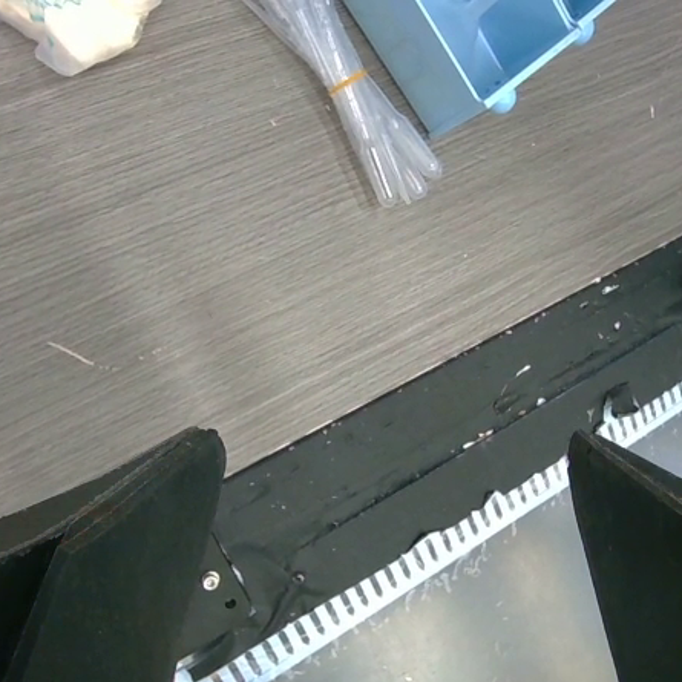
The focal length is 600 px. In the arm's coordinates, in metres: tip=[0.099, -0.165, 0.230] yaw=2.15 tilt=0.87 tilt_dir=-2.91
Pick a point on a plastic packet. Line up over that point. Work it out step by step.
Plastic packet: pixel (77, 34)
Going straight down, the gripper lands at: (256, 377)
Offset right in the picture: about -0.085 m
Offset up in the picture: about 0.166 m
Picture right, in the arm's axes = (cos(yaw), sin(yaw)) = (cos(2.15), sin(2.15)) = (-0.547, 0.837)
Picture up, in the arm's axes = (-sin(yaw), cos(yaw)) = (-0.837, -0.547)
Move = offset right * picture right + offset up * picture up = -0.085 * (-0.547, 0.837) + 0.166 * (-0.837, -0.547) = (-0.092, -0.162) m
Target = tip + move = (0.099, -0.165) + (-0.092, -0.162) = (0.007, -0.327) m
Distance to move = sqrt((-0.092)^2 + (-0.162)^2) = 0.186 m
Lined up to begin with (within 0.02 m)? 0.186 >= 0.02, so no
